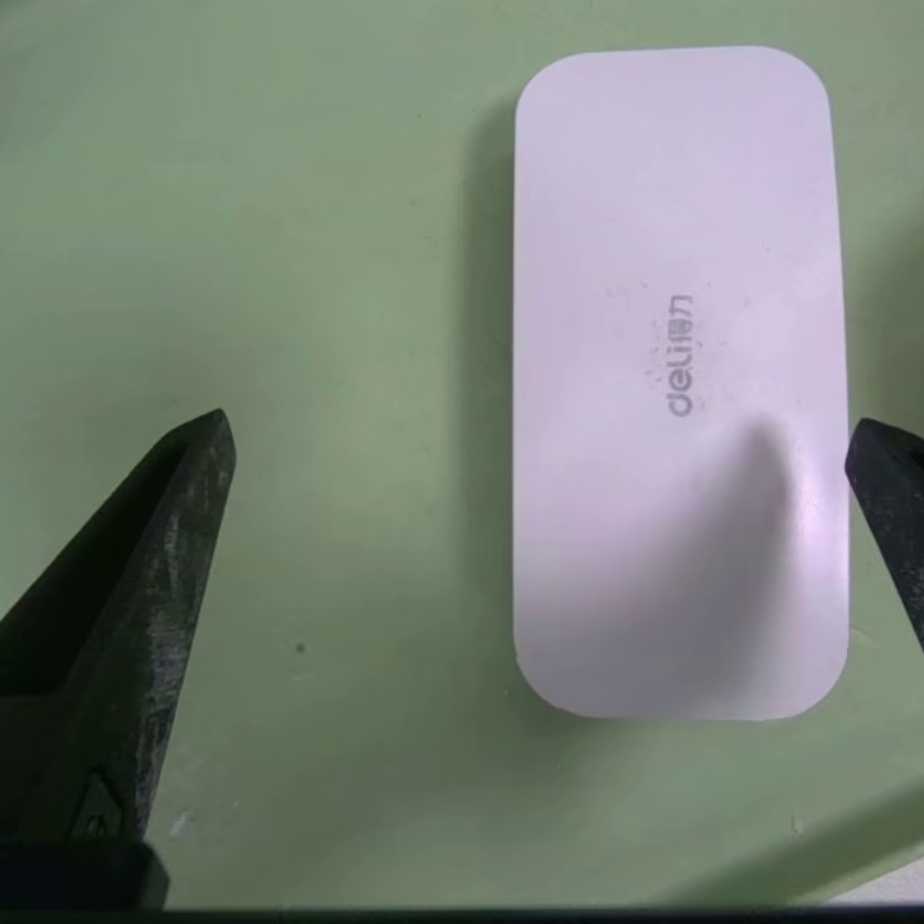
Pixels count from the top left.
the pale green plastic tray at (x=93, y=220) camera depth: 7.8 in
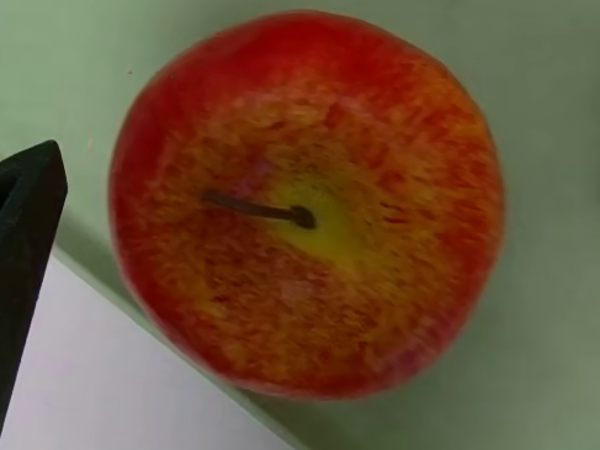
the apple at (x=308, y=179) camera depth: 5.7 in
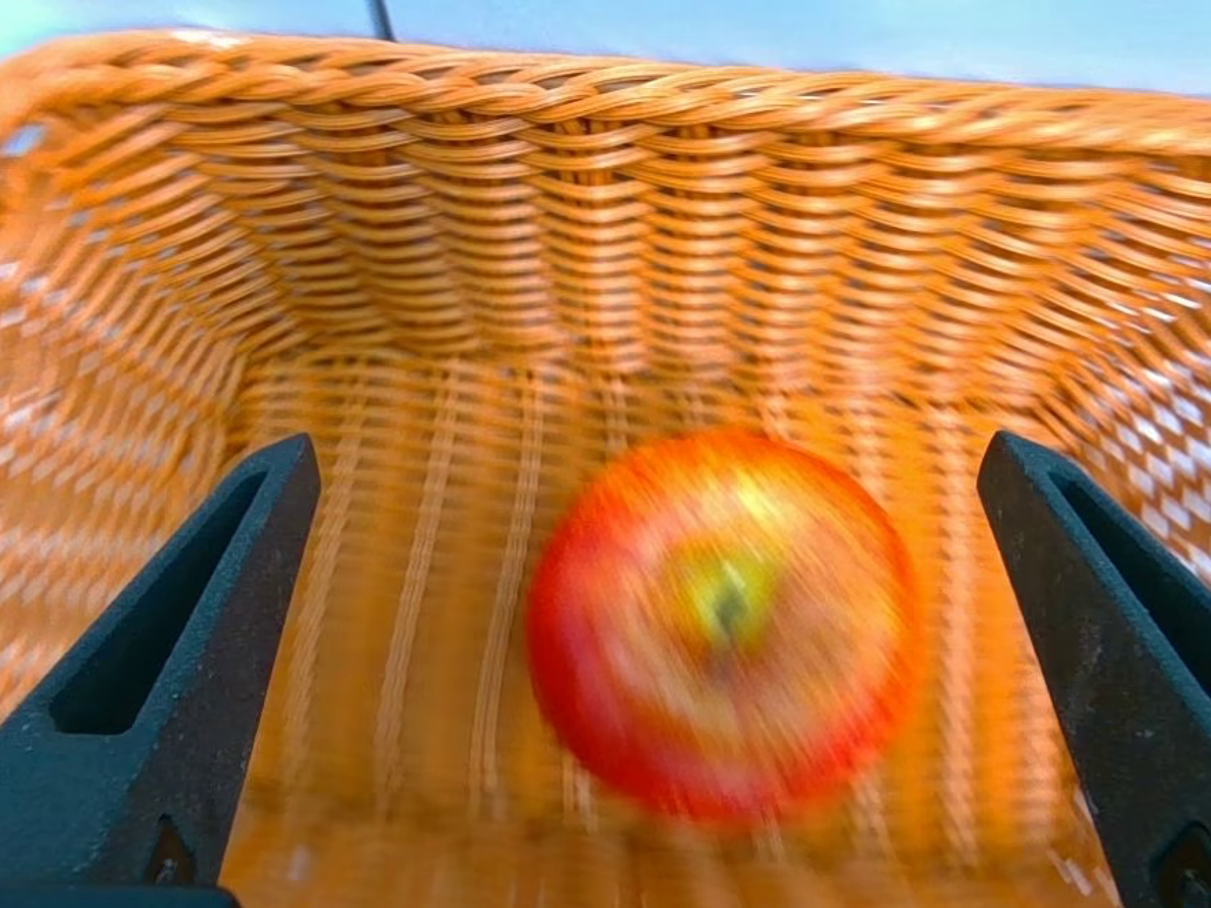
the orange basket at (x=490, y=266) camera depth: 8.4 in
